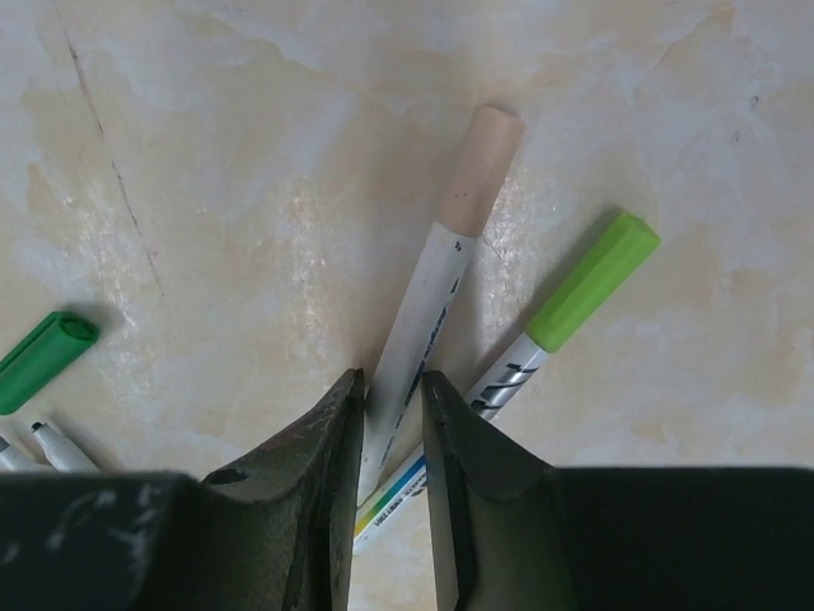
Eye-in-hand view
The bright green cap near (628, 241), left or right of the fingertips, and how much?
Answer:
right by 6.0 centimeters
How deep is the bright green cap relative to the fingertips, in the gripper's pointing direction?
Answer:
1.3 centimeters
